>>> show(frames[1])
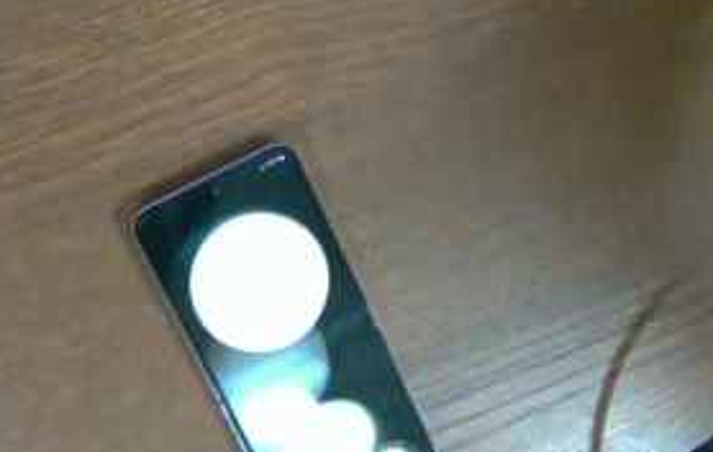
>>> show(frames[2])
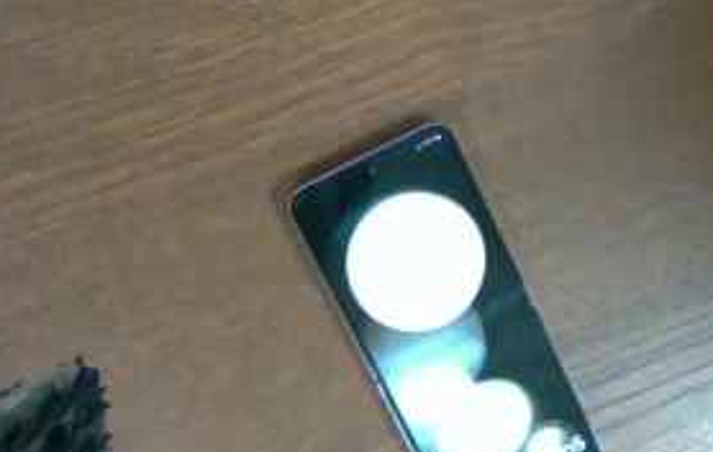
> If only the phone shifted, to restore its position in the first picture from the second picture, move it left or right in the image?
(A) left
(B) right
A
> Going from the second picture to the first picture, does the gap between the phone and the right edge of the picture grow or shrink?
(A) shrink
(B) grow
B
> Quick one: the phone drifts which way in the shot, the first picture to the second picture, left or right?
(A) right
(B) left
A
